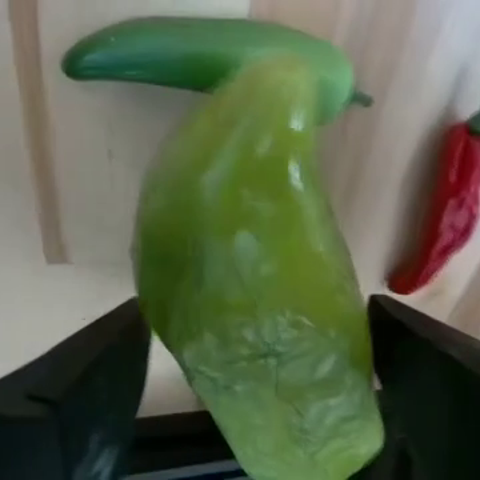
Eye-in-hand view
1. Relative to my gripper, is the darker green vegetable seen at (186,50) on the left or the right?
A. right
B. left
B.
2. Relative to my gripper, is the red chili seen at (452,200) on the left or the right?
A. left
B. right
B.
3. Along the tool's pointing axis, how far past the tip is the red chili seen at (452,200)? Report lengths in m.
0.009 m
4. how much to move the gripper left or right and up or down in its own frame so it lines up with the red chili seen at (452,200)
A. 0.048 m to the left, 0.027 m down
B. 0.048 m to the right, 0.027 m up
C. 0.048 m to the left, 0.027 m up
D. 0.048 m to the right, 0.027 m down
B.
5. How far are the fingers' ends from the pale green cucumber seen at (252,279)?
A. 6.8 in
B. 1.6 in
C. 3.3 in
B.
